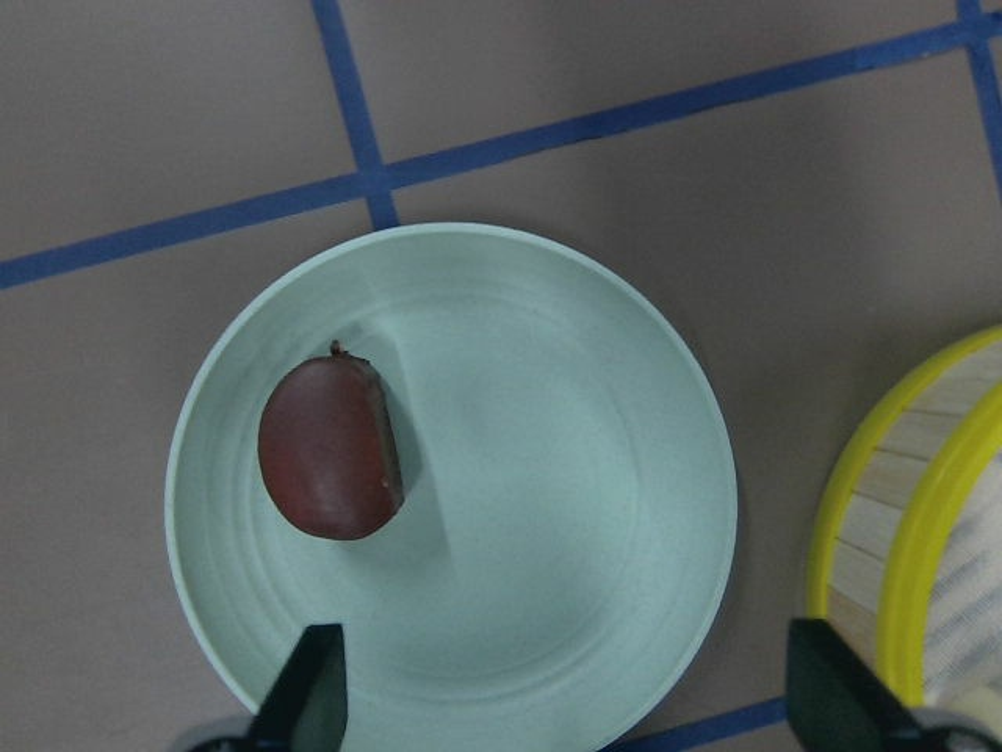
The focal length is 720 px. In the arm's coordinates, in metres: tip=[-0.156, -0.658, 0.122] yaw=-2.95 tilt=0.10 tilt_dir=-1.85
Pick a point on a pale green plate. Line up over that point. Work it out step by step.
Pale green plate: at (595, 470)
Where the gripper would land: (524, 525)
Offset right in the image ~ 0.027 m
Offset up in the image ~ 0.020 m
Image right, in the arm's axes = (cos(yaw), sin(yaw)) = (cos(-2.95), sin(-2.95)) = (-0.982, -0.190)
Image up, in the arm's axes = (-sin(yaw), cos(yaw)) = (0.190, -0.982)
Move = offset right * image right + offset up * image up = 0.027 * (-0.982, -0.190) + 0.020 * (0.190, -0.982) = (-0.023, -0.025) m
New position = tip + move = (-0.156, -0.658) + (-0.023, -0.025) = (-0.179, -0.683) m
Distance to move = sqrt((-0.023)**2 + (-0.025)**2) = 0.034 m
Lined up before moving (within 0.02 m)? 0.034 >= 0.02, so no
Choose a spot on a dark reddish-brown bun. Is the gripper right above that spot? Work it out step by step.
Dark reddish-brown bun: at (329, 466)
Where the gripper would land: (524, 525)
Offset right in the image ~ -0.065 m
Offset up in the image ~ 0.029 m
Image right, in the arm's axes = (cos(yaw), sin(yaw)) = (cos(-2.95), sin(-2.95)) = (-0.982, -0.190)
Image up, in the arm's axes = (-sin(yaw), cos(yaw)) = (0.190, -0.982)
Move = offset right * image right + offset up * image up = -0.065 * (-0.982, -0.190) + 0.029 * (0.190, -0.982) = (0.069, -0.016) m
New position = tip + move = (-0.156, -0.658) + (0.069, -0.016) = (-0.087, -0.674) m
Distance to move = sqrt(0.069**2 + (-0.016)**2) = 0.071 m
Lined up (within 0.02 m)? 0.071 >= 0.02, so no
